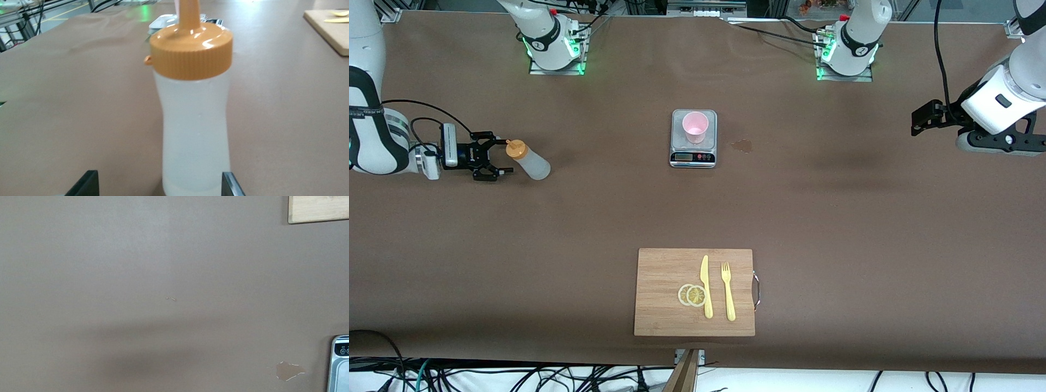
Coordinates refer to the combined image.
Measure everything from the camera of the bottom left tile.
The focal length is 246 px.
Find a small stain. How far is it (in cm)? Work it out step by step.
Position in the image: (288, 370)
Endpoints: (276, 371), (305, 371)
Apparent size = 305 − 276 = 29 px
Actual size ≈ 7.0 cm
Depth = focal length × actual size ÷ apparent size = 246 × 7.0 ÷ 29 = 59.4 cm
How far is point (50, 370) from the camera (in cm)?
59.1
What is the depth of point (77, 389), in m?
0.602
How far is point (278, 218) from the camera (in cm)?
51.6
